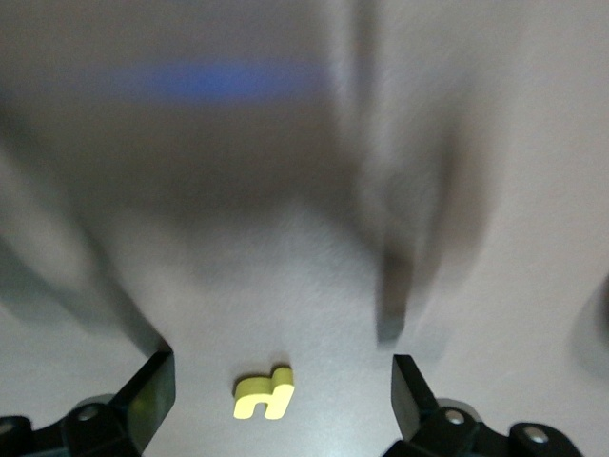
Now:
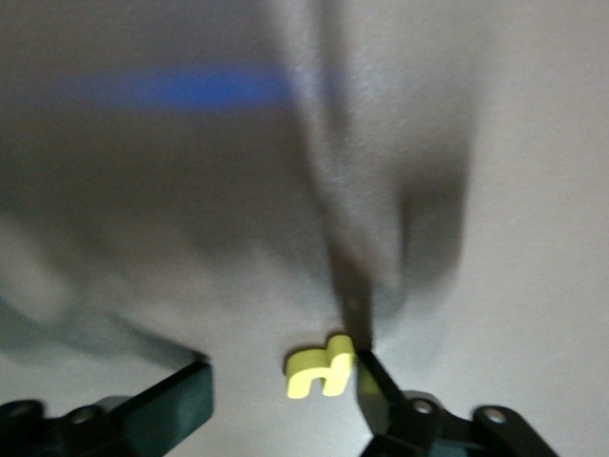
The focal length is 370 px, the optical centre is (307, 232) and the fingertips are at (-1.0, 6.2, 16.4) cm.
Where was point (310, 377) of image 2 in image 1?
[255, 401]
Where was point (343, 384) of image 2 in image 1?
[283, 410]
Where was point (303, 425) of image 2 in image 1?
[245, 441]
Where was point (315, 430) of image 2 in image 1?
[257, 448]
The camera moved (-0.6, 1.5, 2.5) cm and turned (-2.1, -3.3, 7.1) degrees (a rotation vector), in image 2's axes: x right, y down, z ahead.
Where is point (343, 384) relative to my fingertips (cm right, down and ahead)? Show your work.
Match in image 1: (283, 410)
Lens distortion: small
With the camera's turn undone = (283, 410) rotated by (2.1, 3.3, -7.1) degrees = (325, 394)
Parallax in x = 325 - 343 = -18 px
Pixels from centre = 325 - 307 = 18 px
Depth = (focal length × move right - pixels from centre × move ahead) / parallax = (370 × (-0.6) - 18 × 2.5) / (-18) = (-222 - 45) / (-18) = -267 / (-18) = 14.8 cm
Right of the camera = (x - centre x) × depth / focal length = (343 - 307) × 14.8 / 370 = 1.4 cm
Down from the camera = (y - centre y) × depth / focal length = (384 - 232) × 14.8 / 370 = 6.1 cm
Offset = (right, down, depth) - fingertips = (1.4, 6.1, 14.8) - (-1.0, 6.2, 16.4) = (2.4, -0.1, -1.6) cm
If I closed now, would that point be between the fingertips? maybe
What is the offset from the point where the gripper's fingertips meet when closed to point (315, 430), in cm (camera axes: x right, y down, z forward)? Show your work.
Match in image 1: (257, 448)
Lens distortion: small, but the shift is too small to rely on once the turn is undone
Depth by eye ≈ 19.6 cm
Right of the camera = (x - centre x) × depth / focal length = (315 - 307) × 19.6 / 370 = 0.4 cm
Down from the camera = (y - centre y) × depth / focal length = (430 - 232) × 19.6 / 370 = 10.5 cm
Offset = (right, down, depth) - fingertips = (0.4, 10.5, 19.6) - (-1.0, 6.2, 16.4) = (1.4, 4.3, 3.2) cm
If I closed now, would that point be between the fingertips? no
